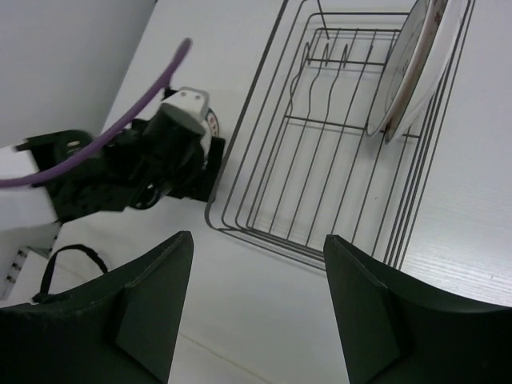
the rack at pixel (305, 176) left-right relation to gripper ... right
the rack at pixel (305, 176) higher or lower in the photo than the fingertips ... higher
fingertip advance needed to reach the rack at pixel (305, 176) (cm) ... 26.7
